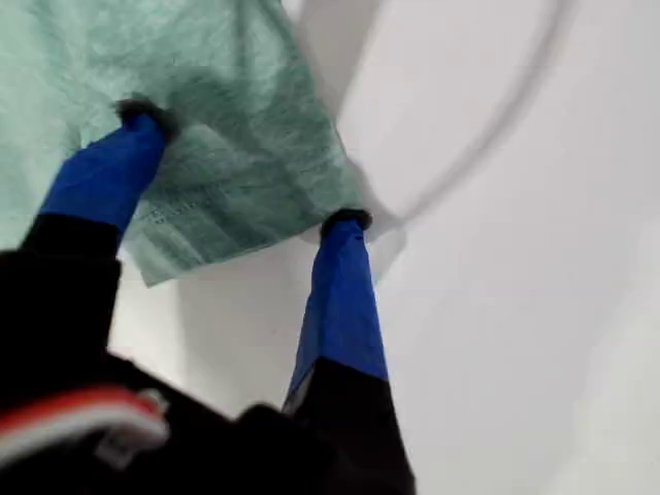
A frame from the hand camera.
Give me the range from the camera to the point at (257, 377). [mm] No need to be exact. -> 235
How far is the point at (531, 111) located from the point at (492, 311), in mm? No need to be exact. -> 74
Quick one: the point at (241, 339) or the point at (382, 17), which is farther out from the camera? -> point at (241, 339)
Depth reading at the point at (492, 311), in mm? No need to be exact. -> 187
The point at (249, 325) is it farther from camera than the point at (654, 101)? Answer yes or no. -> yes
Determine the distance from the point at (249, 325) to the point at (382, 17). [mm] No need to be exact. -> 133
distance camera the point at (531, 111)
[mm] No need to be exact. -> 149
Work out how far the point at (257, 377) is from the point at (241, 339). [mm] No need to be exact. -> 23
